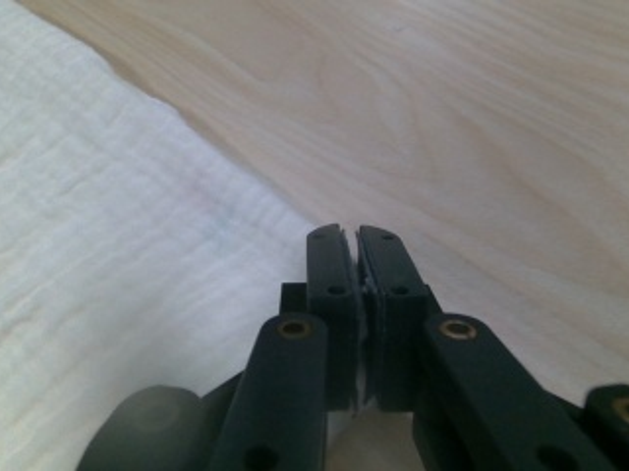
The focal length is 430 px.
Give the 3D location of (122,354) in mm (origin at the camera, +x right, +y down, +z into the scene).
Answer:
(-52, 33, 116)

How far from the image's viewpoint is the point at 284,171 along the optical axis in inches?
5.34

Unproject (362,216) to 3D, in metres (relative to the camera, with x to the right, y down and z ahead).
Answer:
(0.014, -0.005, 0.125)

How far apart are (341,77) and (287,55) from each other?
0.078 ft

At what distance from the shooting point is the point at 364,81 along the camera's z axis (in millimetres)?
147

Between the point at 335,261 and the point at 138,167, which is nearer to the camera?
the point at 335,261

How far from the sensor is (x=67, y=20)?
0.612 ft

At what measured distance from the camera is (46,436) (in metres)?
0.109

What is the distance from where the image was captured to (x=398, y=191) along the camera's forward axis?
12.7 cm

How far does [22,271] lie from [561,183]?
6.44 inches

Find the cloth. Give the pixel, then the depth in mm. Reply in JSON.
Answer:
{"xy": [44, 214], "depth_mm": 141}

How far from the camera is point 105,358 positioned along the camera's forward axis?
0.382 feet

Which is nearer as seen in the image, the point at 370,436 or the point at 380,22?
the point at 370,436

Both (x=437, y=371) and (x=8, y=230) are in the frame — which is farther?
(x=8, y=230)

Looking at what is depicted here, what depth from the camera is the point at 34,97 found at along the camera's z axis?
0.549ft

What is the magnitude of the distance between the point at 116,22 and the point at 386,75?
0.120 m

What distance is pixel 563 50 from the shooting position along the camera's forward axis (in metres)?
0.142

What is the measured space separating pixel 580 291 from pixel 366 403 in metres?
0.063
